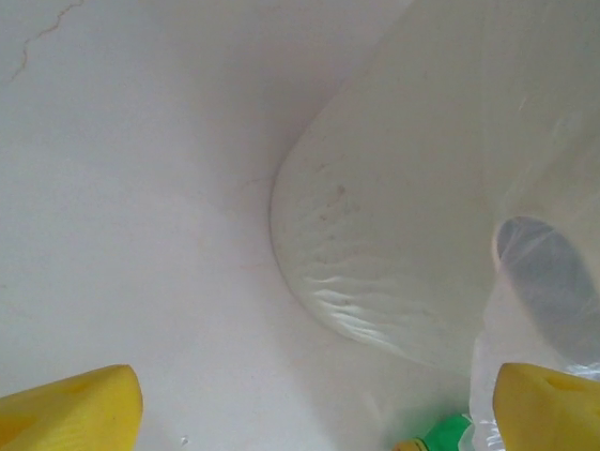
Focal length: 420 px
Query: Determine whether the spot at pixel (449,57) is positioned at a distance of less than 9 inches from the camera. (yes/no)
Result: yes
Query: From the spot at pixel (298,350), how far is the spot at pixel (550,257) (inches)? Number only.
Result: 10.7
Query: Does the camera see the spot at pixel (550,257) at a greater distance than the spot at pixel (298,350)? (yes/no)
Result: no
